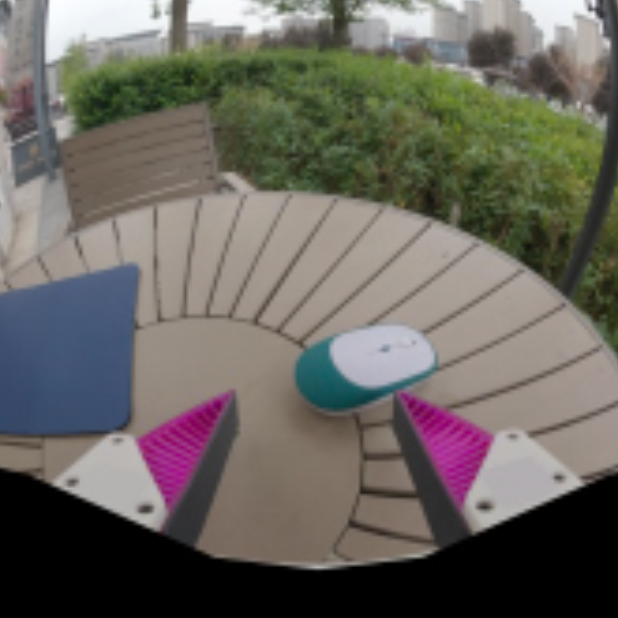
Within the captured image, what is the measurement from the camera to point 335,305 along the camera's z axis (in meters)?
0.292

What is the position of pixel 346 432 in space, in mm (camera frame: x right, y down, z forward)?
(24, 81, 202)

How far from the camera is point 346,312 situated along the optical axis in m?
0.285

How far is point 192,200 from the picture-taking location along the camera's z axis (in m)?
0.460

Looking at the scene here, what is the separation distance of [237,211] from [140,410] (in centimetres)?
30.7

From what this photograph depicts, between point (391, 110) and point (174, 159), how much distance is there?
136.0 centimetres

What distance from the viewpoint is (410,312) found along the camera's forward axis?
283 mm

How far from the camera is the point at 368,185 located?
1.744m

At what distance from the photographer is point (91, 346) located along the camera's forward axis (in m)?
0.241

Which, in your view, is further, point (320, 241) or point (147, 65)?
point (147, 65)

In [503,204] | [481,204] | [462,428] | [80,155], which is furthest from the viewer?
[481,204]

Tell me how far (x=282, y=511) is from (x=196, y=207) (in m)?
0.409

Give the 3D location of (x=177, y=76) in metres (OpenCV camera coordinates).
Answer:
(-1.323, -2.218, 2.411)

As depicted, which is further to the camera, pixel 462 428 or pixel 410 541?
pixel 410 541

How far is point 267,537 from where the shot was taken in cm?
14.9

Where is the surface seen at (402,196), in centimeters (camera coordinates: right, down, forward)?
(48.6, -57.5, 157.9)

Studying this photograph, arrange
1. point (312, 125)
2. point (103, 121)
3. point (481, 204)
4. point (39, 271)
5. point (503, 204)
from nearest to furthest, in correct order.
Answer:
point (39, 271) < point (503, 204) < point (481, 204) < point (312, 125) < point (103, 121)

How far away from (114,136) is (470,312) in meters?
0.956

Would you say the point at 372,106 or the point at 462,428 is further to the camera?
the point at 372,106

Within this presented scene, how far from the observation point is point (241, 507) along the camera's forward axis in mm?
163

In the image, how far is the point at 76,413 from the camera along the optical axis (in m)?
0.190

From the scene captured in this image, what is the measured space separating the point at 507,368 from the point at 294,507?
7.65 inches

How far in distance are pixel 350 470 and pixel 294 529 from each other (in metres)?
0.052
